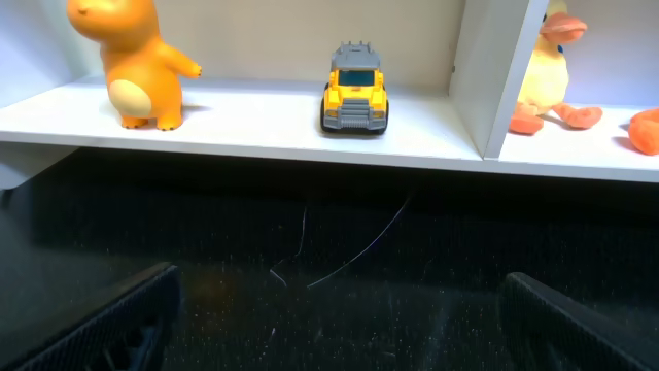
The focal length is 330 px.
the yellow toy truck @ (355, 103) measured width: 52 mm.
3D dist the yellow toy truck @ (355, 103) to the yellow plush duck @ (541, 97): 191 mm.
